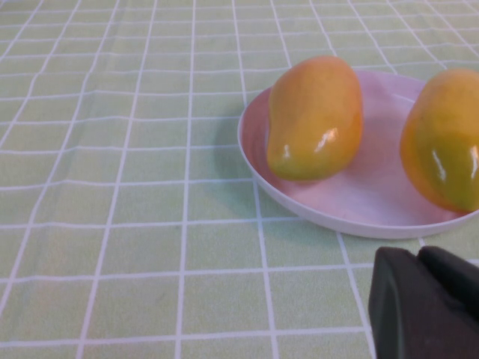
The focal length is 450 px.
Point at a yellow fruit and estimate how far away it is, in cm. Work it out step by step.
Position in the image: (315, 104)
Endpoints: (269, 118), (362, 118)
Size in pixels = 362 - 269 = 93 px
Actual size ≈ 6.1 cm
Distance = focal length · actual size / size in pixels = 450 · 6.1 / 93 = 29.5 cm
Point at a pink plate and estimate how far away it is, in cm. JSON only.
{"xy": [370, 200], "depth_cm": 29.7}
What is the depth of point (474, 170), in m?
0.252
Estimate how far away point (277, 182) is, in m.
0.306
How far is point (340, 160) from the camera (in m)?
0.282
